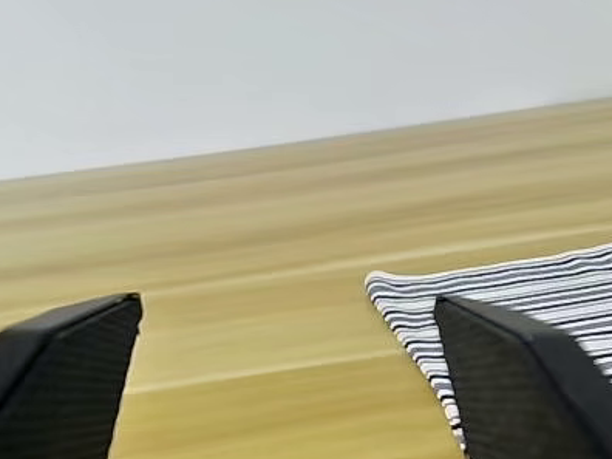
- nearer to lens (the spot at pixel [512, 257] / the spot at pixel [144, 410]): spot at pixel [144, 410]
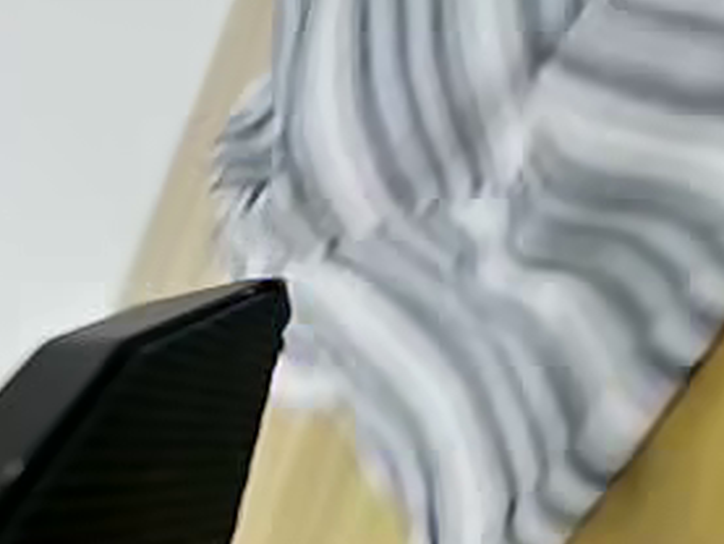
- nearer to lens (the spot at pixel [646, 419] / the spot at pixel [126, 511]): spot at pixel [126, 511]
